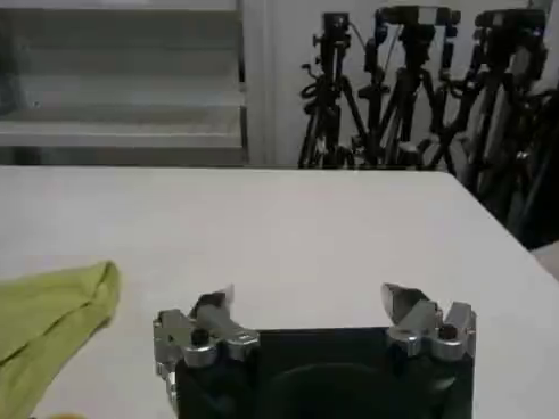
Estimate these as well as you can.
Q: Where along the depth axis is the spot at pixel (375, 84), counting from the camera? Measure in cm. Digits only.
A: 112.0
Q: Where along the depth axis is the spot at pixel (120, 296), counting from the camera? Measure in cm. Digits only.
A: 36.6
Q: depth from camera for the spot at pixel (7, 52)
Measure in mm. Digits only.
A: 1391
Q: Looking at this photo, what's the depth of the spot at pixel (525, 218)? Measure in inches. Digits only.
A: 47.8
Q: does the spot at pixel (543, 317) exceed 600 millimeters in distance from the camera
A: no
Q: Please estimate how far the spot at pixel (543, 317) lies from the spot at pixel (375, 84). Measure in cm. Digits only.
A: 92.8
